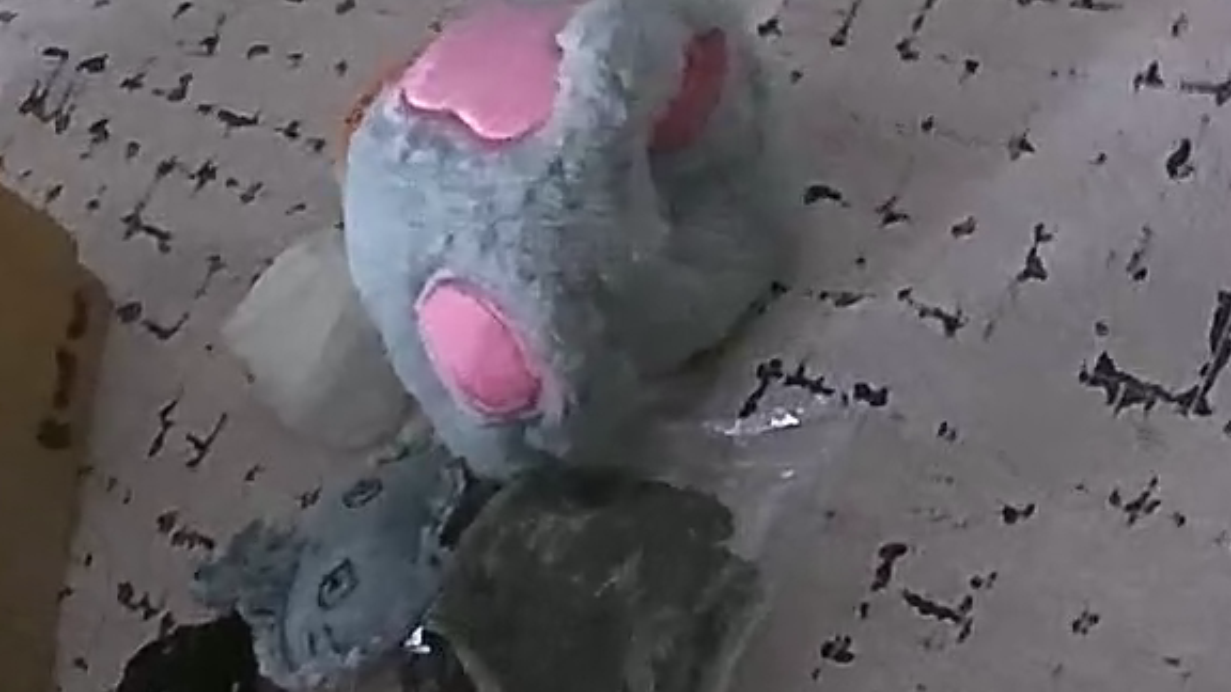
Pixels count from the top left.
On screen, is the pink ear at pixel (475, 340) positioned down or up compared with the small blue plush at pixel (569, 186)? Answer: down
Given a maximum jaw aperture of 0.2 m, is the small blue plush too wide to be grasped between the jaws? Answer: no
